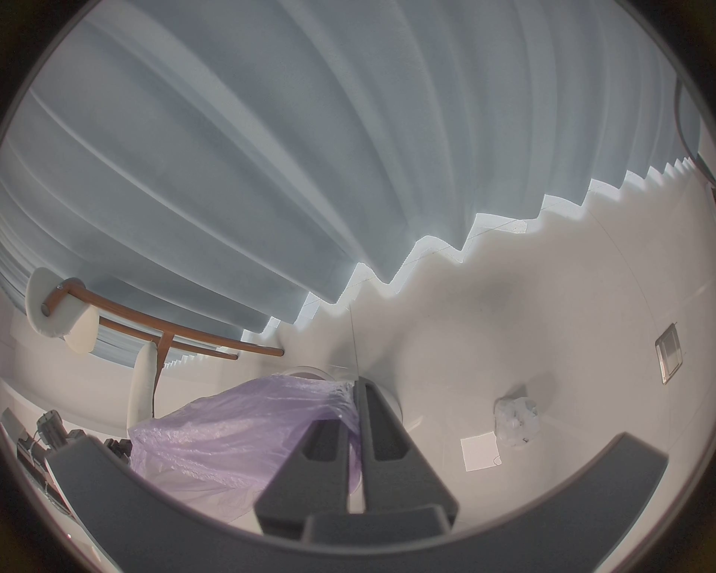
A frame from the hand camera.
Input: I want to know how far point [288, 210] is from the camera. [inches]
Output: Around 15.2 in
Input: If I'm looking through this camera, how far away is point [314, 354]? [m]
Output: Around 0.593 m
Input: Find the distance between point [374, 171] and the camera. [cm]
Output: Around 33.8 cm
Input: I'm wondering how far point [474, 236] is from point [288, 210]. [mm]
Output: Around 490 mm
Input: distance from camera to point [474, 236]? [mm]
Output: Around 488 mm
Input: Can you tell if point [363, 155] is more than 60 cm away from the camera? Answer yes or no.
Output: No
